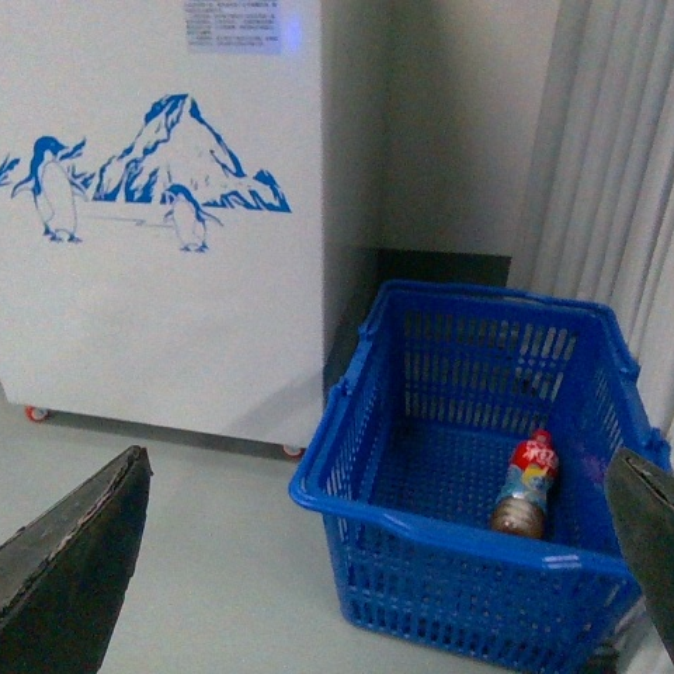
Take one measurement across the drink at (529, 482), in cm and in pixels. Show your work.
Actual size ~ 5.6 cm
Opposite edges: (507, 477), (551, 487)
Size in the image = sqrt((551 - 507)**2 + (487 - 477)**2) = 45 px
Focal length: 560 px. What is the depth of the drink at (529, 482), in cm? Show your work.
Distance = focal length * actual size / size in the image = 560 * 5.6 / 45 = 69.7 cm
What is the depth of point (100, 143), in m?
0.603
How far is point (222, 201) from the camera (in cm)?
61.5
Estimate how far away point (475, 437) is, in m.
0.874
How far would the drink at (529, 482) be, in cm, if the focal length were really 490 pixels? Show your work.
Distance = focal length * actual size / size in the image = 490 * 5.6 / 45 = 61.0 cm
